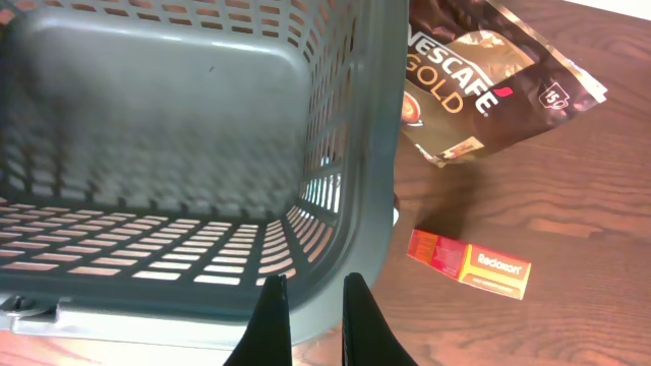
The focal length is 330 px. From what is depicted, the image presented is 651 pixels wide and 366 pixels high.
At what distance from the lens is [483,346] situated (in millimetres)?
459

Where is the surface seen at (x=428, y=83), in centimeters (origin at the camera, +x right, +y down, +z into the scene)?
(11.3, -10.4, 35.1)

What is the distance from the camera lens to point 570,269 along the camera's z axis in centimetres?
47.8

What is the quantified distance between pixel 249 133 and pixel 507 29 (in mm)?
289

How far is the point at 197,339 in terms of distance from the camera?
157 millimetres

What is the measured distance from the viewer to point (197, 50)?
409 mm

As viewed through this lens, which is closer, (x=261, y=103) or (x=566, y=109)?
(x=566, y=109)

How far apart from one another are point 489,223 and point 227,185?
0.365 metres

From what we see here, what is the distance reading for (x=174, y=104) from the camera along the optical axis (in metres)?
0.405

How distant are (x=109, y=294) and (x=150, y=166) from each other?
0.269 m

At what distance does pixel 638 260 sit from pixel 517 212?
0.669 feet

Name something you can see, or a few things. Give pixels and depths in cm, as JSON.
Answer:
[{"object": "Redoxon box", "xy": [470, 265], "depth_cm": 31.2}, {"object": "Nescafe Gold pouch", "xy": [488, 70], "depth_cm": 30.4}]

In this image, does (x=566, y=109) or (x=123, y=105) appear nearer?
(x=566, y=109)

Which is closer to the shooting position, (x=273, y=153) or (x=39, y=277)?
(x=39, y=277)

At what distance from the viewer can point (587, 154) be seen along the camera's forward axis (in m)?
0.489

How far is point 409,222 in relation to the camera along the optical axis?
0.457 m

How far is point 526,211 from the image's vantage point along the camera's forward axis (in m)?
0.475

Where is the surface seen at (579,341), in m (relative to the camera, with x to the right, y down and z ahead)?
(0.372, 0.231, 0.473)
